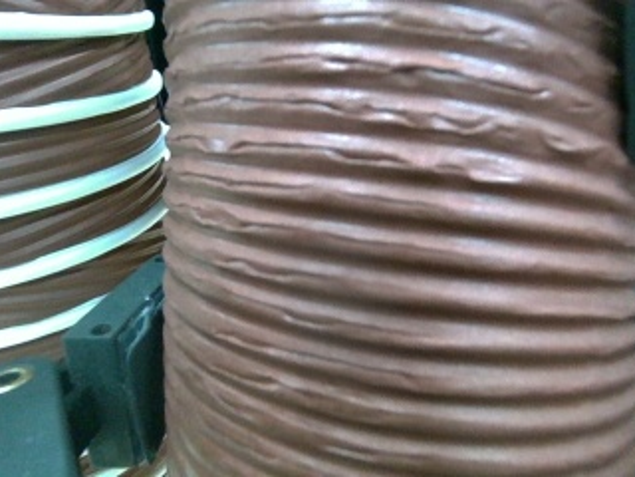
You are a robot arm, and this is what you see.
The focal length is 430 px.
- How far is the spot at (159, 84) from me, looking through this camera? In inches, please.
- 4.4 in
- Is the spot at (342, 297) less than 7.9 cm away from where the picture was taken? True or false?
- true
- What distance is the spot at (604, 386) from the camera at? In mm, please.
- 53 mm
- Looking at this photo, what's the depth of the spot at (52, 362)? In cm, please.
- 6.7 cm
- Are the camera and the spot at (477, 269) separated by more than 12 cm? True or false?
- false
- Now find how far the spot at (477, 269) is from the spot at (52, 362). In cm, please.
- 6.3 cm
